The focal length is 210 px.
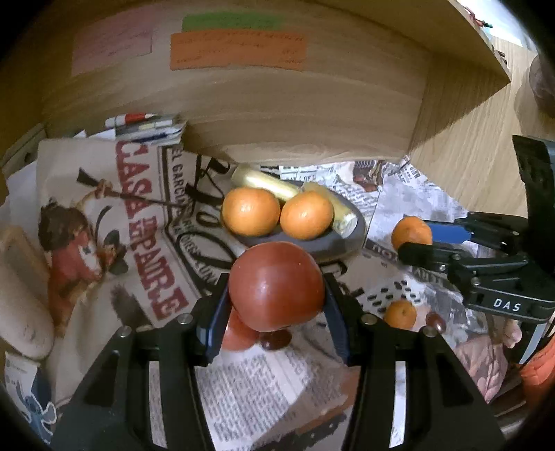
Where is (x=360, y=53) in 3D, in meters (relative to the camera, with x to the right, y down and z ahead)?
(0.150, -0.306, 0.269)

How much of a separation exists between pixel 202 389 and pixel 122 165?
223mm

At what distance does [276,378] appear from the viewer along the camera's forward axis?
140 mm

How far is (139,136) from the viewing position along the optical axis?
0.192 m

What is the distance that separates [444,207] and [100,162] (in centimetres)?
59.0

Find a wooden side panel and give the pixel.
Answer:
[468,167]

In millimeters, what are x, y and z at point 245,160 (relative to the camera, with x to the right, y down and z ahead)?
(-56, -111, 359)

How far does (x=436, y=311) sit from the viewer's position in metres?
0.186

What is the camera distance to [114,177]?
6.89 inches

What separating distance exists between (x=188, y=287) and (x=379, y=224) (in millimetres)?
280

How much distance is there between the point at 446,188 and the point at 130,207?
56.8 cm

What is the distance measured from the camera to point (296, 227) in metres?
0.230

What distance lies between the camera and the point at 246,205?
0.220 meters

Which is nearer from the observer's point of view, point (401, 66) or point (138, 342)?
point (138, 342)

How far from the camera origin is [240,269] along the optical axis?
0.097 metres

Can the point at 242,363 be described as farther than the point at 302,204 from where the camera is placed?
No

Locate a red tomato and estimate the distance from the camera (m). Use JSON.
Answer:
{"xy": [276, 286], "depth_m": 0.088}

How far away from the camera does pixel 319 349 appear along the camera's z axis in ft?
0.537

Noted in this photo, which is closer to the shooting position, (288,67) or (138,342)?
(138,342)
